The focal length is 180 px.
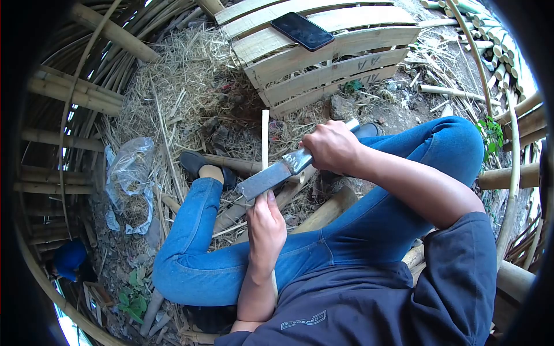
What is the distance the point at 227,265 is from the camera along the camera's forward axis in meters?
0.36

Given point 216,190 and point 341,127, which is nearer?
point 341,127

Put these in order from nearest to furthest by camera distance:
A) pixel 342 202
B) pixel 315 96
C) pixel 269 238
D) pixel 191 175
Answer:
1. pixel 269 238
2. pixel 342 202
3. pixel 315 96
4. pixel 191 175

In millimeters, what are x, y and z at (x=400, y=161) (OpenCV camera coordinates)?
(188, -27, 235)

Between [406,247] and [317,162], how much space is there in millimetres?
295

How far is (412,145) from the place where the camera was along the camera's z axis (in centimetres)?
29.7

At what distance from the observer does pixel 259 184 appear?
30.0 centimetres

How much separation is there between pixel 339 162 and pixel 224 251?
0.33 meters

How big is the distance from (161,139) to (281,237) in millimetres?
827

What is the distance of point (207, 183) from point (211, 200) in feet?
0.20

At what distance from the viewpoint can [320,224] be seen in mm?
552

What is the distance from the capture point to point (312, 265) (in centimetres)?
37.9

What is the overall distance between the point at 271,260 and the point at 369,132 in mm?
526

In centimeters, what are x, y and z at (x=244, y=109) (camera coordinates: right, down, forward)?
(-15.7, -29.2, 70.2)

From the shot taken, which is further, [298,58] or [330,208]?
[330,208]

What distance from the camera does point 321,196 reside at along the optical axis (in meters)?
0.62

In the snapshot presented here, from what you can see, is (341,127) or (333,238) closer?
(341,127)

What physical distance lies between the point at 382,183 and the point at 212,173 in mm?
545

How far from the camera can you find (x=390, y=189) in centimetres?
24.8

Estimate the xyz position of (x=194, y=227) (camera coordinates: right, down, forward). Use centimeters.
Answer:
(-24.3, 13.6, 43.7)

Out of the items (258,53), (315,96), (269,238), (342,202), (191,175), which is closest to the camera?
(269,238)

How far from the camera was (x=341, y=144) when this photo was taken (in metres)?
0.29

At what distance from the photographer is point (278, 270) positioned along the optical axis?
1.264 ft
